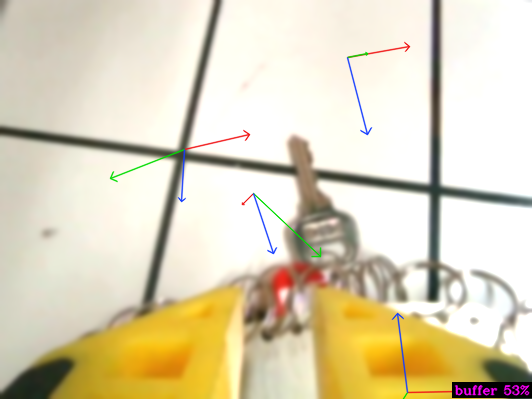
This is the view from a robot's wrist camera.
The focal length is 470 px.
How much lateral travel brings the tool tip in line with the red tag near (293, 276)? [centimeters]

Right: 0.6 cm.

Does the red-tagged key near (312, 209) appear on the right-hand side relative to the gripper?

Yep.

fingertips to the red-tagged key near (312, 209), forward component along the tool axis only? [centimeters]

8.0 cm.

